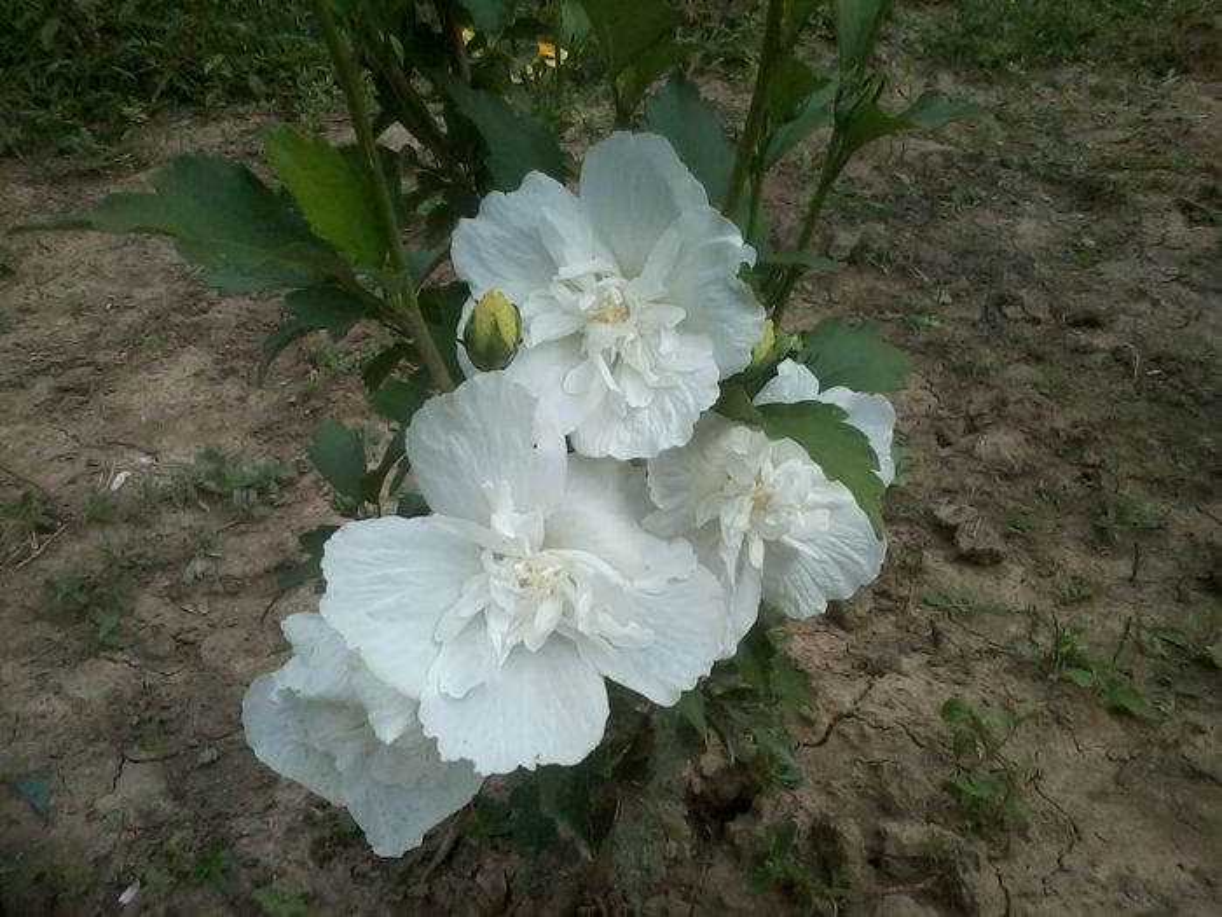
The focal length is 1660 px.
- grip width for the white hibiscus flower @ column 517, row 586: 9.2 cm.
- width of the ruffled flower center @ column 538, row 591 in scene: 4.8 cm.
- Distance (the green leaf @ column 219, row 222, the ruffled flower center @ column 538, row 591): 12.8 cm.
